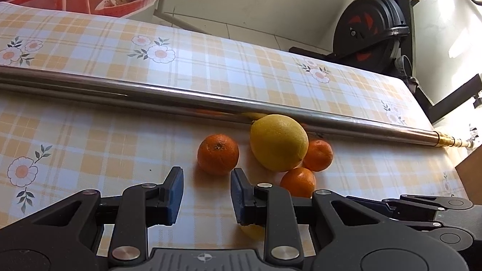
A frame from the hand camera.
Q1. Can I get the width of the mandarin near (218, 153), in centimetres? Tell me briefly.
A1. The mandarin near (218, 153) is approximately 3.9 centimetres in width.

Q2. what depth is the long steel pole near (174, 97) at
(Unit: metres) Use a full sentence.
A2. The long steel pole near (174, 97) appears at a camera distance of 0.276 metres.

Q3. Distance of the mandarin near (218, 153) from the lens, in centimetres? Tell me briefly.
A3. The mandarin near (218, 153) is at a depth of 24.0 centimetres.

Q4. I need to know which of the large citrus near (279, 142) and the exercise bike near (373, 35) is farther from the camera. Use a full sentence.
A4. Looking at the large citrus near (279, 142) and the exercise bike near (373, 35), the one further back is the exercise bike.

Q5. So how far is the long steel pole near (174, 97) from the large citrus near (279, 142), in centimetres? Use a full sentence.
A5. A straight line from the long steel pole near (174, 97) to the large citrus near (279, 142) would be 11.4 centimetres long.

